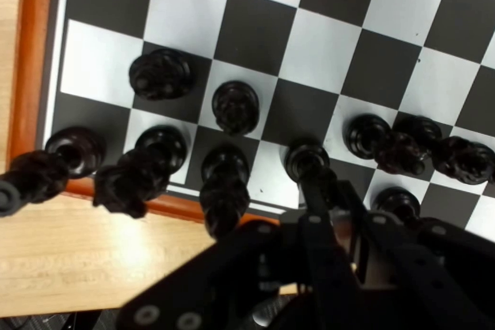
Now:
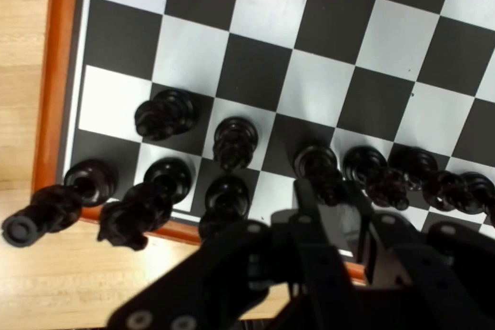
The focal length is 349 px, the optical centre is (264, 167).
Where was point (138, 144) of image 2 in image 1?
[128, 110]
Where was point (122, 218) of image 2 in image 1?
[119, 183]
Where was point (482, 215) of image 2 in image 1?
[483, 185]
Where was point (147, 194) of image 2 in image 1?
[144, 159]
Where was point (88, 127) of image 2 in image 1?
[71, 91]
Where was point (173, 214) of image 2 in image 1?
[168, 185]
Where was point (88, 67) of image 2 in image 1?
[71, 22]
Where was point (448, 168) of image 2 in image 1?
[451, 138]
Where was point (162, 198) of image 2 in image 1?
[160, 165]
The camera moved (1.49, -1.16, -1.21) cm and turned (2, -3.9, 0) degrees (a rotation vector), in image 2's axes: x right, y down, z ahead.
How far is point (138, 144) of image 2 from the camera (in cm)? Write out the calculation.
Same point in image 1: (128, 110)
Lens distortion: small
Corrected for the turn = (128, 110) rotated by (-2, 3.9, 0) degrees = (155, 124)
Parallax in y = 124 - 144 = -20 px
Pixels from centre = 124 - 167 = -43 px
Depth = (focal length * move down - pixels from centre * move ahead) / parallax = (349 * (-1.16) - (-43) * (-1.21)) / (-20) = (-404.84 - 52.03) / (-20) = -456.87 / (-20) = 22.8 cm
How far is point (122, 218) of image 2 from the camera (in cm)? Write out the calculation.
Same point in image 1: (119, 183)
Lens distortion: small
Corrected for the turn = (119, 183) rotated by (-2, 3.9, 0) degrees = (146, 195)
Parallax in x = 146 - 122 = 24 px
Pixels from centre = 146 - 264 = -118 px
Depth = (focal length * move right - pixels from centre * move ahead) / parallax = (349 * 1.49 - (-118) * (-1.21)) / 24 = (520.01 - 142.78) / 24 = 377.23 / 24 = 15.7 cm
